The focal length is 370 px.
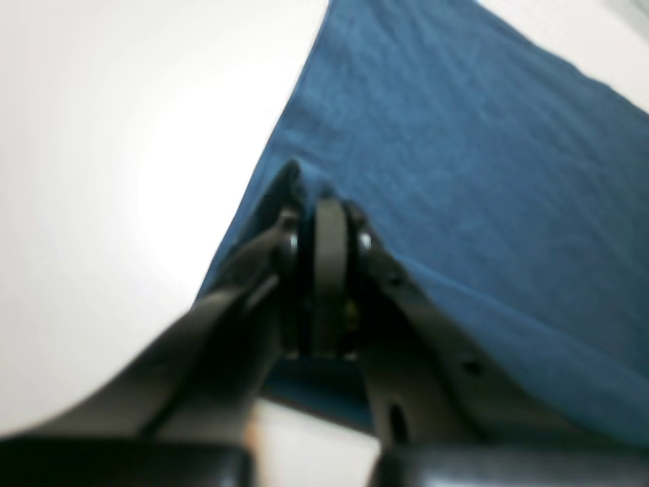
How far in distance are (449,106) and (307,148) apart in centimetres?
12.2

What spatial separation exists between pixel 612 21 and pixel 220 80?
0.405 metres

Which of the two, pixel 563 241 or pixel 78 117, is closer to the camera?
pixel 78 117

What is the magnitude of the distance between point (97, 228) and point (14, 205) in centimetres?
3.6

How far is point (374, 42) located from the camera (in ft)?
0.856

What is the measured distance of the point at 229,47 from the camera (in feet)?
0.726

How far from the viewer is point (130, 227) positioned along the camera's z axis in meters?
0.179

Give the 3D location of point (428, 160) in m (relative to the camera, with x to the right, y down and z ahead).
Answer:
(0.074, -0.059, 0.263)

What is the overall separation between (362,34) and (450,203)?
0.134m

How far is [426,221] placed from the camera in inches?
9.96

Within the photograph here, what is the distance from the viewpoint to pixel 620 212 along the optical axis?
0.312m

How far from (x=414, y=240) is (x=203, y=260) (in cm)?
13.6

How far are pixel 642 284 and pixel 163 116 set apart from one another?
37.8 centimetres

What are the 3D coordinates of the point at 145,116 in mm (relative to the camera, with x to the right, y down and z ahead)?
(-95, -68, 193)

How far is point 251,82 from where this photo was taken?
22.2cm

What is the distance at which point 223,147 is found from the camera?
0.206 metres

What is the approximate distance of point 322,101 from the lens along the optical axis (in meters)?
0.237

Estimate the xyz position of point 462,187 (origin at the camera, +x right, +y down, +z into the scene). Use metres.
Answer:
(0.099, -0.040, 0.270)

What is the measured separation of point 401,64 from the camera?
26.6cm

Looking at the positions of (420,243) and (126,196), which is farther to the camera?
(420,243)
